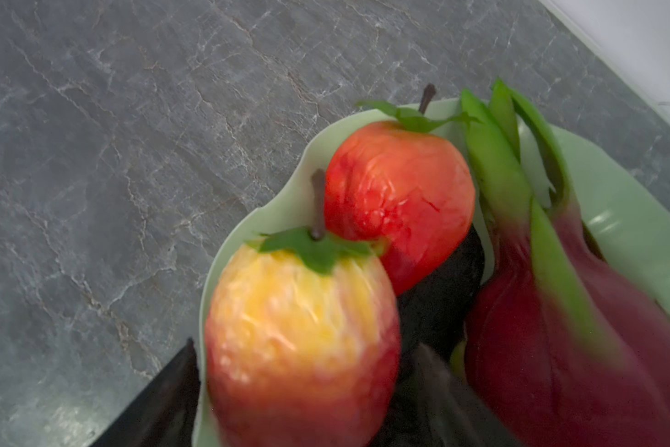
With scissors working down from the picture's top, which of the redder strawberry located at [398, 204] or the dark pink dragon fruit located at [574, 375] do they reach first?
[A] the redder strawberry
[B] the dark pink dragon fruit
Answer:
A
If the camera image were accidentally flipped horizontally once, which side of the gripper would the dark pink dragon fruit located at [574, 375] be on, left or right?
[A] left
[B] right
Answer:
A
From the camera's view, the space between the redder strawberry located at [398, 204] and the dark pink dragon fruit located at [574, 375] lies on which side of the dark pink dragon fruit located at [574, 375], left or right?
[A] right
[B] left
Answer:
B
